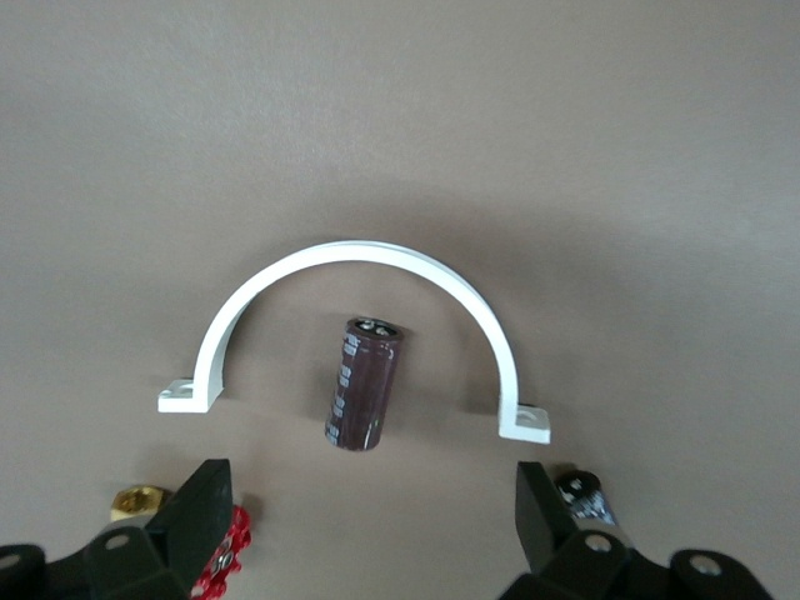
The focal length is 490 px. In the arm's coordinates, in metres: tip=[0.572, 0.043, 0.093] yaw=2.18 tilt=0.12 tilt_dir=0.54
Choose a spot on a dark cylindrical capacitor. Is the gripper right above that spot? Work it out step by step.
Dark cylindrical capacitor: at (364, 381)
Where the gripper would land: (384, 400)
Offset right in the image ≈ -0.009 m
Offset up in the image ≈ 0.010 m
Image right, in the arm's axes = (cos(yaw), sin(yaw)) = (cos(2.18), sin(2.18)) = (-0.572, 0.820)
Image up, in the arm's axes = (-sin(yaw), cos(yaw)) = (-0.820, -0.572)
Move = offset right × image right + offset up × image up = -0.009 × (-0.572, 0.820) + 0.010 × (-0.820, -0.572) = (-0.003, -0.013) m
Target = tip + move = (0.572, 0.043) + (-0.003, -0.013) = (0.569, 0.030) m
Length of the move = √((-0.003)² + (-0.013)²) = 0.013 m
Lined up (within 0.02 m)? 0.013 < 0.02, so yes
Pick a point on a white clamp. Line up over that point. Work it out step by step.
White clamp: at (369, 251)
Where the gripper would land: (384, 400)
Offset right in the image ≈ -0.005 m
Offset up in the image ≈ 0.072 m
Image right, in the arm's axes = (cos(yaw), sin(yaw)) = (cos(2.18), sin(2.18)) = (-0.572, 0.820)
Image up, in the arm's axes = (-sin(yaw), cos(yaw)) = (-0.820, -0.572)
Move = offset right × image right + offset up × image up = -0.005 × (-0.572, 0.820) + 0.072 × (-0.820, -0.572) = (-0.056, -0.045) m
Target = tip + move = (0.572, 0.043) + (-0.056, -0.045) = (0.516, -0.002) m
Length of the move = √((-0.056)² + (-0.045)²) = 0.072 m
Lined up before the move (within 0.02 m)? 0.072 ≥ 0.02, so no
